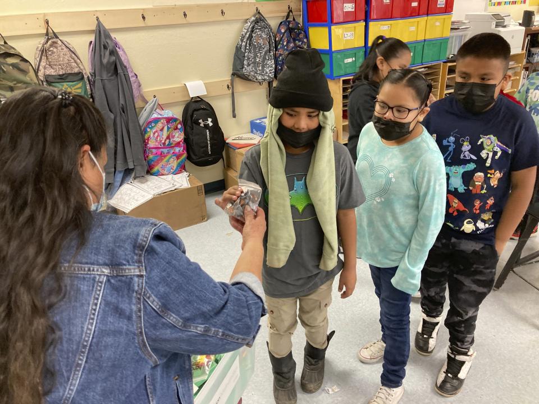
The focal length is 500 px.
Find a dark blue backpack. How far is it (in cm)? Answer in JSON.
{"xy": [288, 40], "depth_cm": 279.5}
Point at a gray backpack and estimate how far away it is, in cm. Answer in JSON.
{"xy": [254, 55], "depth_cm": 276.3}
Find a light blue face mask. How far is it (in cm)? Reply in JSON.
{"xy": [103, 193], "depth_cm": 117.4}
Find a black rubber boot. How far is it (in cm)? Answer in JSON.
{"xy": [314, 366], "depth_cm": 169.6}
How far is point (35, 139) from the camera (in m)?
1.06
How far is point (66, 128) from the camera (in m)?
1.08
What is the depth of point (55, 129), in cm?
107.3
